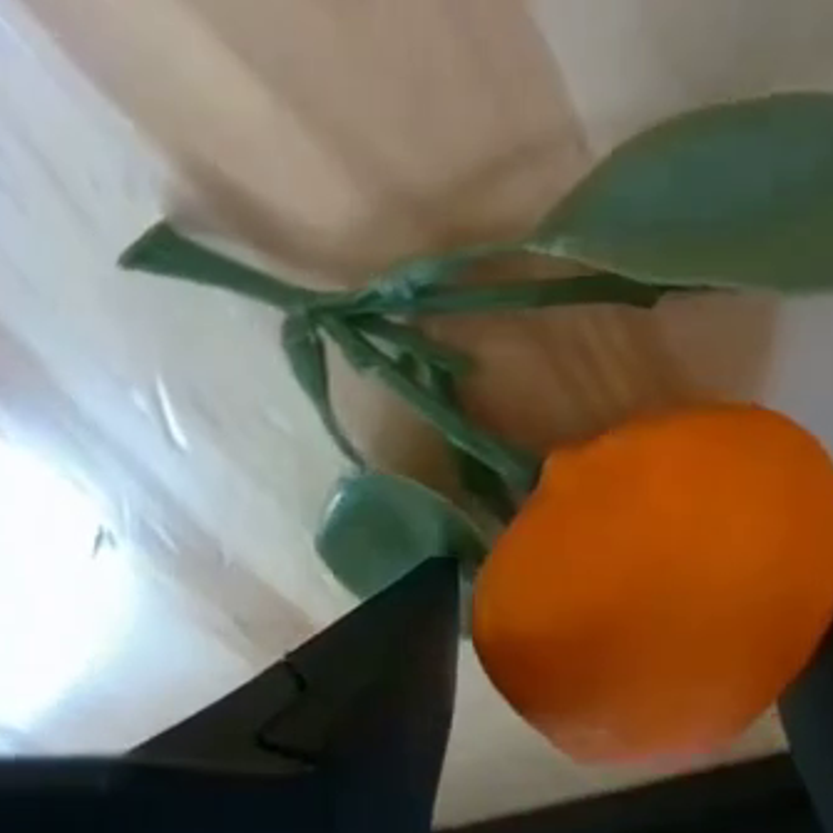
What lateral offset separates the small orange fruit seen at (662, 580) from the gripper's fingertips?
0.2 centimetres right.
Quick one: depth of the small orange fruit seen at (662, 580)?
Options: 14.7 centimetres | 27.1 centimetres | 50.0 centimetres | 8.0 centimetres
8.0 centimetres
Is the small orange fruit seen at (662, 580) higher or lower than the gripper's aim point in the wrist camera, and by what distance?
1.6 centimetres up.
